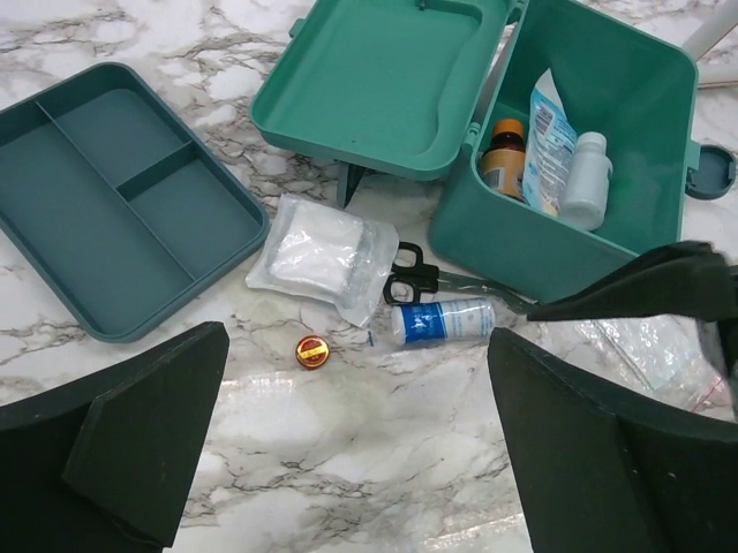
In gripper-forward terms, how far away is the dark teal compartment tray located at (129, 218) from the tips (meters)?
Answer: 0.197 meters
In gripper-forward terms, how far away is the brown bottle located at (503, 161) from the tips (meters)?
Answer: 0.247 meters
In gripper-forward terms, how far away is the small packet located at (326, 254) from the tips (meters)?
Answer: 0.173 meters
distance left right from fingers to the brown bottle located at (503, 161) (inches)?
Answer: right by 4.7 inches
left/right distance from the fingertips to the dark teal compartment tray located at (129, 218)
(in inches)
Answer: left by 7.6 inches
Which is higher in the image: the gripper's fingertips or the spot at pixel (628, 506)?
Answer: the gripper's fingertips
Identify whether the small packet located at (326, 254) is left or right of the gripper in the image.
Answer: left
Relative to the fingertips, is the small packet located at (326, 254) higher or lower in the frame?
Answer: higher
